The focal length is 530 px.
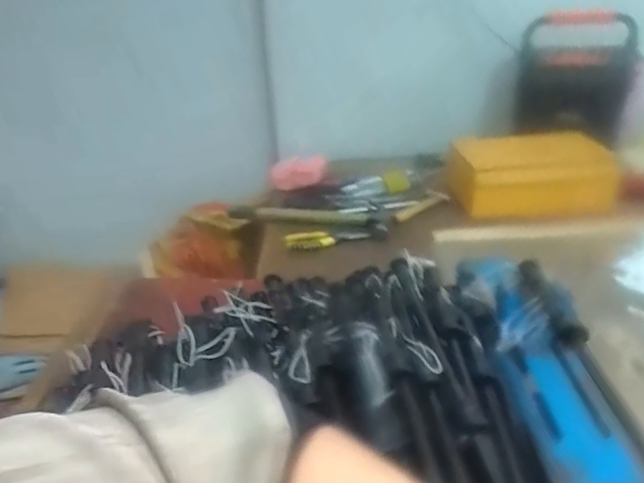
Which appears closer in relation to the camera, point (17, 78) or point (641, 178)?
point (17, 78)

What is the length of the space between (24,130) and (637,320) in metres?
0.73

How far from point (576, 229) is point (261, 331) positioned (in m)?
0.67

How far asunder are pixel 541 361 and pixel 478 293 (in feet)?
0.39

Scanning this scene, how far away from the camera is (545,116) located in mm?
1081

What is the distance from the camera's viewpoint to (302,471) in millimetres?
237

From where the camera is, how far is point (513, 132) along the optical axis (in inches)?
43.06

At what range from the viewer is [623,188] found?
1.11 m

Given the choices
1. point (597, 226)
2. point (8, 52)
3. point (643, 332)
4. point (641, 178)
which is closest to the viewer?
point (8, 52)

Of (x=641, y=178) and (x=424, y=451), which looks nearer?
(x=424, y=451)

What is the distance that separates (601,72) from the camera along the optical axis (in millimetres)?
1038

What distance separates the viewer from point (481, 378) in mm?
496

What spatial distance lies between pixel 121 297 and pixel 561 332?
3.330 feet

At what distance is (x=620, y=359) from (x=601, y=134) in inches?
28.09

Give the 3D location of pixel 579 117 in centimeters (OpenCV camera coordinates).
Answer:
(54.5, -26.2, 112.6)

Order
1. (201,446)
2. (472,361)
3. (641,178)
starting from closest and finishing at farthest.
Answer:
(201,446), (472,361), (641,178)

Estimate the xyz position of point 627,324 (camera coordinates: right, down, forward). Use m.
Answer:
(0.402, 0.110, 0.700)

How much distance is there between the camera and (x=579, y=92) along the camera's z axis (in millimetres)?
1066

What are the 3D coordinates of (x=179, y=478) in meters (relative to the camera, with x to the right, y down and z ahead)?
(-0.057, 0.094, 0.212)

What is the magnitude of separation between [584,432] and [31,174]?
52.3 centimetres

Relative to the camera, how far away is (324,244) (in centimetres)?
103.6

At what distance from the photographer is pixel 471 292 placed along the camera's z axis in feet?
2.01

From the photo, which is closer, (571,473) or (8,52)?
(8,52)
